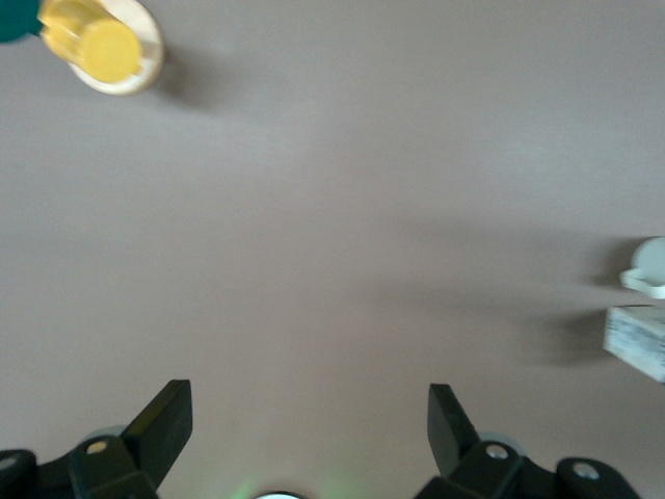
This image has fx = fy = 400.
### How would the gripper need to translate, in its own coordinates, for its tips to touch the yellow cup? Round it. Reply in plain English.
Move 25 cm left, 27 cm up and 26 cm forward.

